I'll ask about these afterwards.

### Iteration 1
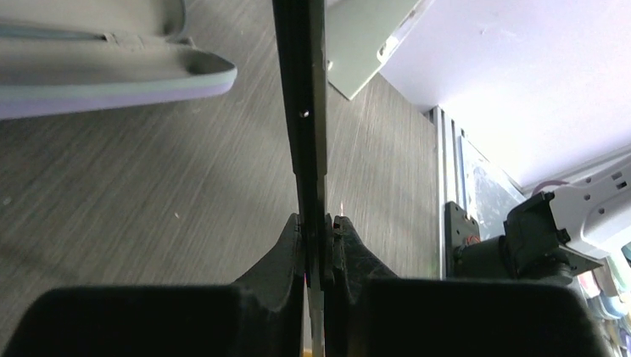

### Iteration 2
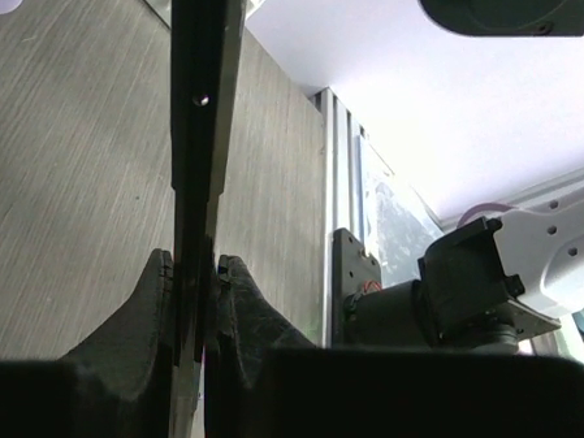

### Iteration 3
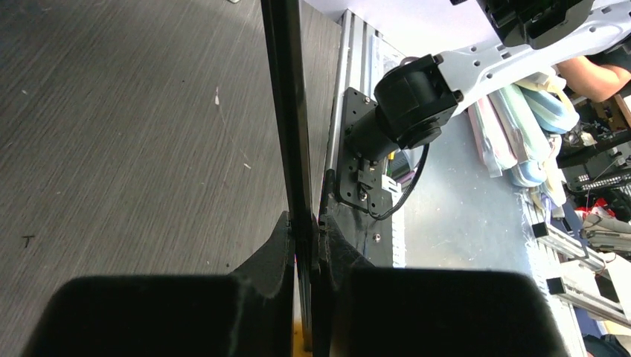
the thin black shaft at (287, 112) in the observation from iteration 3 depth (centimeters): 7.9
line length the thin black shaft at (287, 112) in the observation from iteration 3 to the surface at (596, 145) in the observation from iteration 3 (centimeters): 324.4
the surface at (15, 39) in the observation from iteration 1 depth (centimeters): 23.6
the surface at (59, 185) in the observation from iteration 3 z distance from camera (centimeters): 24.7
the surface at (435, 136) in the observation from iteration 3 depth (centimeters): 36.9
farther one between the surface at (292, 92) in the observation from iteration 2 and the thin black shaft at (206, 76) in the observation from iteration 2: surface at (292, 92) in the observation from iteration 2
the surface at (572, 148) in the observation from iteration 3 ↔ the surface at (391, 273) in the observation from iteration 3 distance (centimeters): 320.4
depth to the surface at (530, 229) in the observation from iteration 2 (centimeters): 39.5
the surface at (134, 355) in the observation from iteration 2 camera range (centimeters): 7.8
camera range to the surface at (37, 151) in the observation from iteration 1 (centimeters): 22.0
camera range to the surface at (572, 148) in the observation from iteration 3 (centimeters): 250.8
